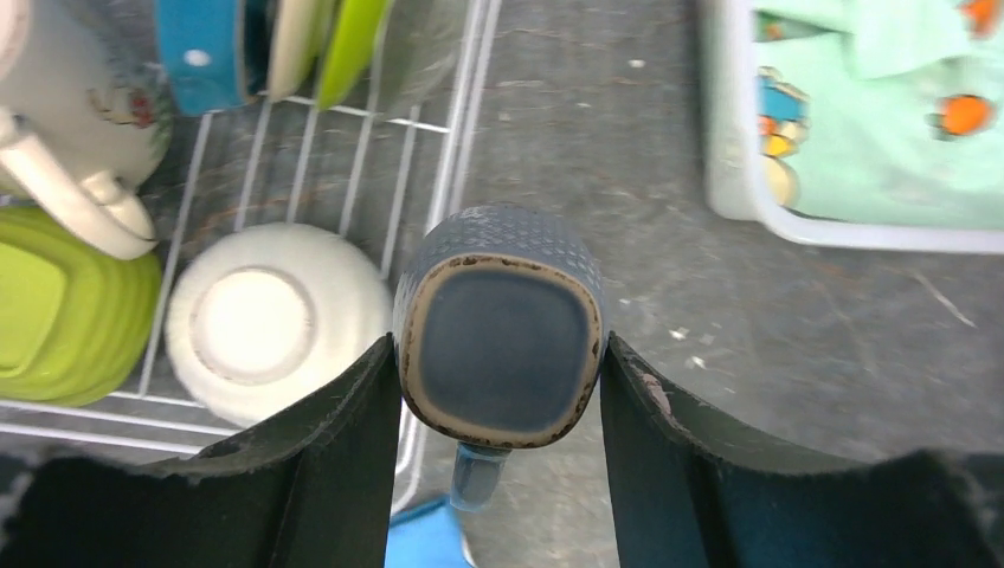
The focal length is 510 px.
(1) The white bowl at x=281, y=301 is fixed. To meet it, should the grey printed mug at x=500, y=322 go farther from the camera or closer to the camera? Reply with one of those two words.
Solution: farther
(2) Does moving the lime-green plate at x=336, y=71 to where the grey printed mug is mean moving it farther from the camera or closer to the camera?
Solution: closer
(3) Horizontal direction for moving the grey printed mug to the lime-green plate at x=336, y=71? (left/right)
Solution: left
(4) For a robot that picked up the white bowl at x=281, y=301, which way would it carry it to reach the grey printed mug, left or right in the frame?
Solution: right
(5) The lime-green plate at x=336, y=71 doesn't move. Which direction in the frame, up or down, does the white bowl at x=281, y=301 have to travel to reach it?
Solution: up
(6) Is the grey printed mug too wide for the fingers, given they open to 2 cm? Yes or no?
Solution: yes
